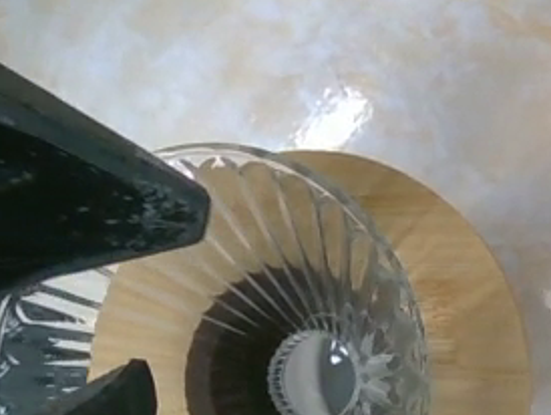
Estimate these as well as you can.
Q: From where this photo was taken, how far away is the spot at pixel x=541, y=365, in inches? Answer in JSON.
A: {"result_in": 12.2}
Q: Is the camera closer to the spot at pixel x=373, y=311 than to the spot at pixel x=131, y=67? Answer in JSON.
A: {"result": true}
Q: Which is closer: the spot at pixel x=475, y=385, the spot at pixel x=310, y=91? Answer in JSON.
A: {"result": "spot at pixel x=475, y=385"}
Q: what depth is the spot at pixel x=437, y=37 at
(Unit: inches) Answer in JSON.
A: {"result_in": 14.0}
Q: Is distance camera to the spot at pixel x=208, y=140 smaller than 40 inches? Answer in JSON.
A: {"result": true}
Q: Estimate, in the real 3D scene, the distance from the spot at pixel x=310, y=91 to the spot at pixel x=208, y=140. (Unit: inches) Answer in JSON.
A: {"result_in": 2.2}
